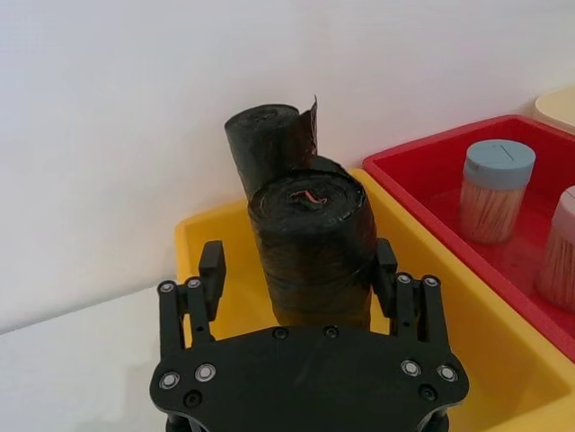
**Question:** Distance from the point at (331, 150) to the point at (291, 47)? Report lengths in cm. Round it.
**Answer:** about 10 centimetres

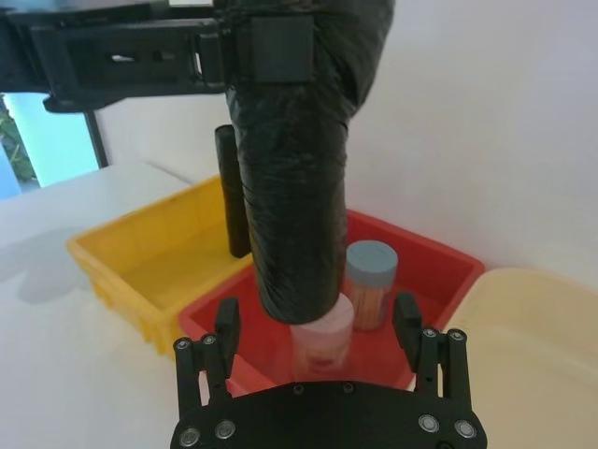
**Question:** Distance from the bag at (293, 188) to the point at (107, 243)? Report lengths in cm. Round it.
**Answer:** about 35 centimetres

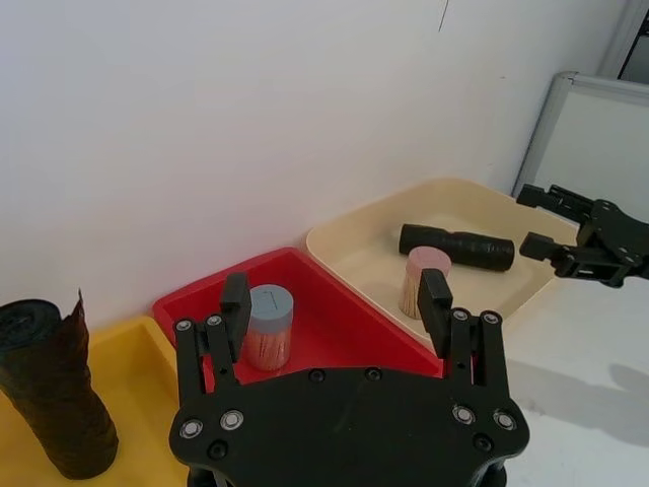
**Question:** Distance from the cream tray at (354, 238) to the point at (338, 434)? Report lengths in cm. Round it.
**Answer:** about 51 centimetres

